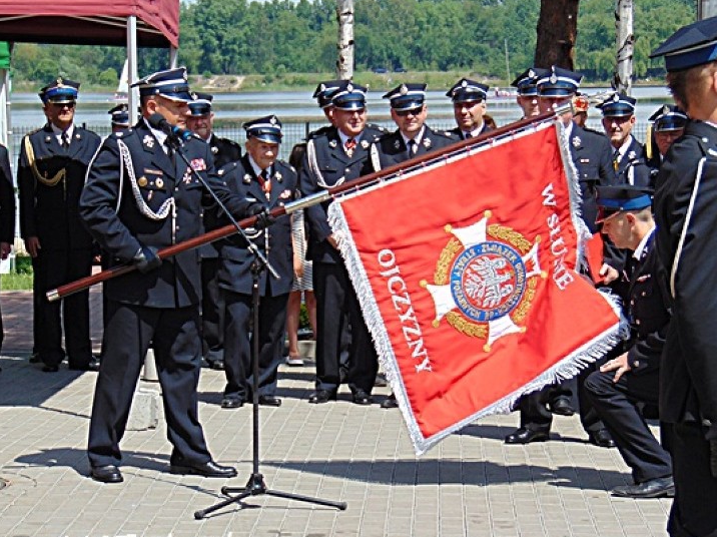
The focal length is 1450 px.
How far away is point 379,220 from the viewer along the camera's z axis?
7.83 meters

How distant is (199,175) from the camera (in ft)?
26.8

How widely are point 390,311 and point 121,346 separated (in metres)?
1.54

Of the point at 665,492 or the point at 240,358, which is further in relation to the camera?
the point at 240,358

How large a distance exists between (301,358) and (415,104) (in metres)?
3.26

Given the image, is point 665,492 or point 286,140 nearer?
point 665,492

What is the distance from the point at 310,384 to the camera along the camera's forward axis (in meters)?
11.7

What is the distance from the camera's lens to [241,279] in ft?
34.7

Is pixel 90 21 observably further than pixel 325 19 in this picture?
No

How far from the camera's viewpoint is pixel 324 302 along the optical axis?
10884mm

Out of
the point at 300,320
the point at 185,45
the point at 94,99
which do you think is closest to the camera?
the point at 300,320

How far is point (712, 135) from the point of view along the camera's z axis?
4459 millimetres

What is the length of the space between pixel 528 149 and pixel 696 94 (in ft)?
10.9

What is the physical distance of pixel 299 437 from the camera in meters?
9.54

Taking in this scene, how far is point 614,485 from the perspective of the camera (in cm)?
812

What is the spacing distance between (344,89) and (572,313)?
3721 millimetres

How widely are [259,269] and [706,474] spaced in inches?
137

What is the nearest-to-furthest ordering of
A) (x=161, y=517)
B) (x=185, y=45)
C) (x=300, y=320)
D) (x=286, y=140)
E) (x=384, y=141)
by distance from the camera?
(x=161, y=517) < (x=384, y=141) < (x=300, y=320) < (x=286, y=140) < (x=185, y=45)

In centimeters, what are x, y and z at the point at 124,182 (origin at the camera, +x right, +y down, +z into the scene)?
(-130, -48, 809)

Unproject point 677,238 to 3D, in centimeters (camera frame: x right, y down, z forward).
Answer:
(97, -9, 441)

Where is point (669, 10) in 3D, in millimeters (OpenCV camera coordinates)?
(6645, -5511, 31071)

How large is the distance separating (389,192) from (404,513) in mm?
1705

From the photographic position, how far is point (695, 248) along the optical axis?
4308 mm
